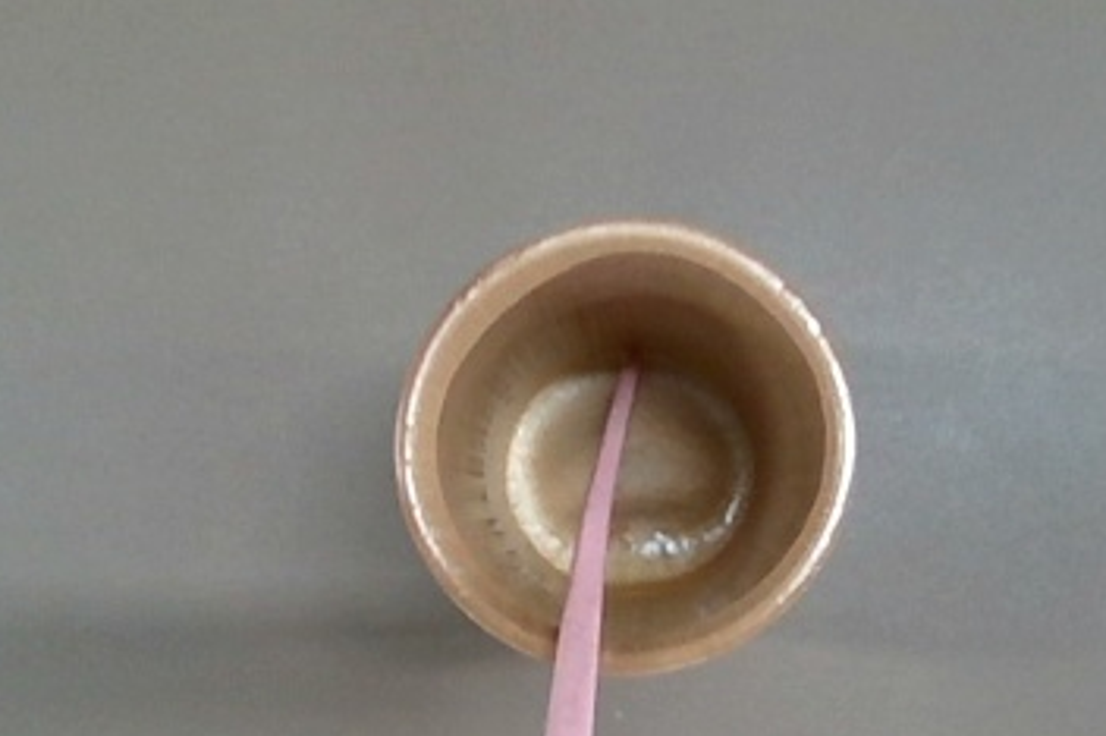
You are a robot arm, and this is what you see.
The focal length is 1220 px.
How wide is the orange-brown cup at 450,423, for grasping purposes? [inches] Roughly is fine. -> 3in
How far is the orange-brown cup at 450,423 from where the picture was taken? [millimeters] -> 234mm
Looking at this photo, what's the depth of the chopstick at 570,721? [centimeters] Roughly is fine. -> 18cm
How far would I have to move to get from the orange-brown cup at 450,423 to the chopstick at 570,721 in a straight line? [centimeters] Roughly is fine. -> 8cm
